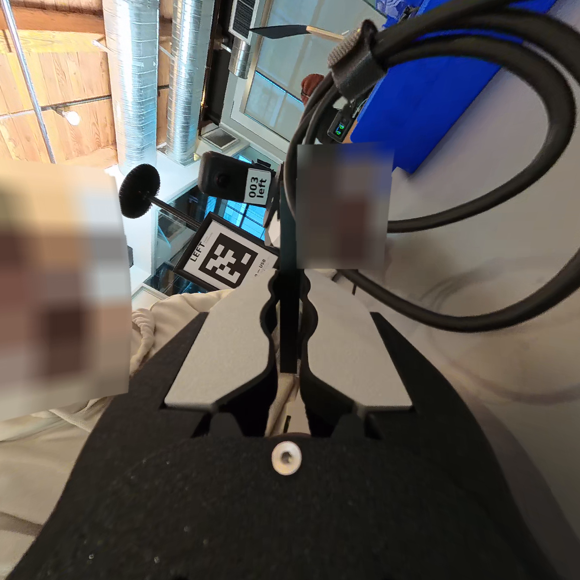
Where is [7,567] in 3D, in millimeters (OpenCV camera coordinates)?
(-272, 266, 234)

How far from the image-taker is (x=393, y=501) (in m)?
0.044

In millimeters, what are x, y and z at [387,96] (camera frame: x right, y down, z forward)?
(114, -227, 285)

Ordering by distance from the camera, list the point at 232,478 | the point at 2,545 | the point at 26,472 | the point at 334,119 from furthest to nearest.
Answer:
the point at 334,119
the point at 26,472
the point at 2,545
the point at 232,478

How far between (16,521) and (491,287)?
1.630 ft

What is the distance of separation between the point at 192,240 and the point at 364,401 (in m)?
0.864

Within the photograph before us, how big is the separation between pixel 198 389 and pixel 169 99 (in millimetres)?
4120

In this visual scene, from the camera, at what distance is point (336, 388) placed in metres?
0.067

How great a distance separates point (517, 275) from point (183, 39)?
150.27 inches

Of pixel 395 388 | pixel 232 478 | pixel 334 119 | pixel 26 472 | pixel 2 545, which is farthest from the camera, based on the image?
pixel 334 119

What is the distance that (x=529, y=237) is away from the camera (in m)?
0.129

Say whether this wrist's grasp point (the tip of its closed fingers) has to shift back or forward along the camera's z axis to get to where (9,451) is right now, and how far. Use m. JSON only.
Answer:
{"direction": "forward", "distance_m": 0.166}

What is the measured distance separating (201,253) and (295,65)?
4.773 metres

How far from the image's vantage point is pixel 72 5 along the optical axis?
2.106 meters

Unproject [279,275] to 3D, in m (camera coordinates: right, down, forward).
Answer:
(-0.005, -0.007, 0.120)

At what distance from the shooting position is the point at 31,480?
29.7 centimetres

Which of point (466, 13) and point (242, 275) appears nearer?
point (466, 13)

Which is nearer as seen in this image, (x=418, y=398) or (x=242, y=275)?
(x=418, y=398)

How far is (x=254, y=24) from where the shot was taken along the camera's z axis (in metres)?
3.278

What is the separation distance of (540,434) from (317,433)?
163mm

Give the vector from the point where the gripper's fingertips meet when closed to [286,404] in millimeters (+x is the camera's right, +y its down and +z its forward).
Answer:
(-6, 206, 273)

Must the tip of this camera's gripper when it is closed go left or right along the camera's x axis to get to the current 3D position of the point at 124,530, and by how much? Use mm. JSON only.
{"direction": "left", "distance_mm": 27}

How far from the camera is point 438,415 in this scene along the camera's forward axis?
0.199 ft

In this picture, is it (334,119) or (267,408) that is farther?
(334,119)

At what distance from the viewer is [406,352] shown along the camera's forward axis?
7.8 centimetres

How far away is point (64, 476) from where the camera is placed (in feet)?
1.014

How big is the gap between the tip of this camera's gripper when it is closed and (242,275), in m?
0.714
